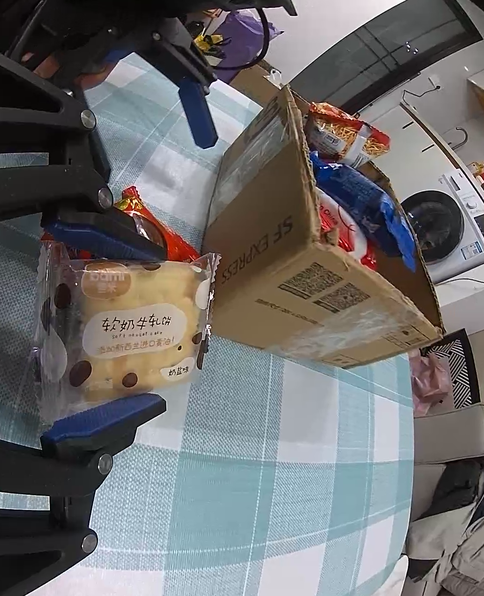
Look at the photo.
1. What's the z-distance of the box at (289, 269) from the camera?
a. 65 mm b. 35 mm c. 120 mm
c
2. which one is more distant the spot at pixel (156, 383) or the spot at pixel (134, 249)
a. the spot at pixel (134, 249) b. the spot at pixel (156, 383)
b
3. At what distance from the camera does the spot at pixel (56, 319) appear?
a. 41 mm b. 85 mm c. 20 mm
b
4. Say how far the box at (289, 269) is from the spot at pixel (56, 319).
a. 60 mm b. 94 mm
b
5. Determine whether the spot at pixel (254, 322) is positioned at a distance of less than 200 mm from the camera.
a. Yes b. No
a
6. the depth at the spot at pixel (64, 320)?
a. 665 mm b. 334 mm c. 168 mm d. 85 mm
d
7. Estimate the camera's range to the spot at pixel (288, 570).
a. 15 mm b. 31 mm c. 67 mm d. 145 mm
d
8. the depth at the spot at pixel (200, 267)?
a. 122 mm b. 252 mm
a
